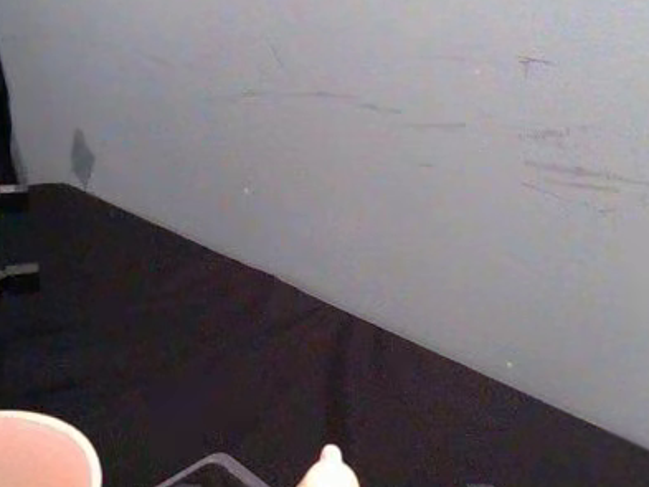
From the look of it, the point at (218, 129) is 62.9 cm from the camera.
Looking at the point at (20, 70) and the point at (563, 136), what sits nearer the lens is the point at (563, 136).
The straight-line distance between the point at (595, 152) and the point at (47, 152) is 77.2 cm.
Relative to the camera, the point at (595, 152) sits at a depth of 38.5 cm.
